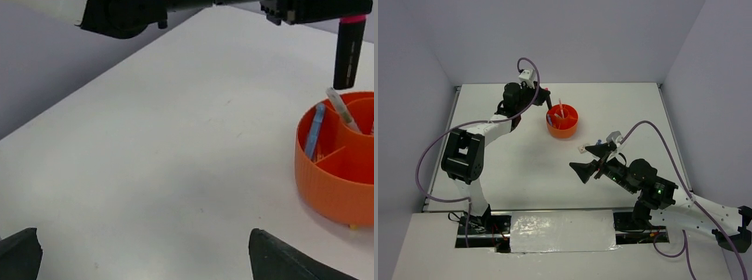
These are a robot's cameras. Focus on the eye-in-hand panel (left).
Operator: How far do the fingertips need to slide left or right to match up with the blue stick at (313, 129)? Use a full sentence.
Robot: To line the gripper up with the blue stick at (313, 129), it needs to move 0.191 meters to the right.
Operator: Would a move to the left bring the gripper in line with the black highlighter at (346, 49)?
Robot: nope
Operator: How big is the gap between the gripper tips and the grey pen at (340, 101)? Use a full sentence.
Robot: Measured from the fingertips, the grey pen at (340, 101) is 0.305 meters away.
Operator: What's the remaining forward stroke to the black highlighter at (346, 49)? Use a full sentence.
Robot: Measured along the approach axis, the fingertips are short of the black highlighter at (346, 49) by 0.286 meters.
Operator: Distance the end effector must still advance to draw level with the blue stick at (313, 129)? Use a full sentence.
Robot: The forward distance from the fingertips along the gripper's pointing direction to the blue stick at (313, 129) is 0.256 meters.
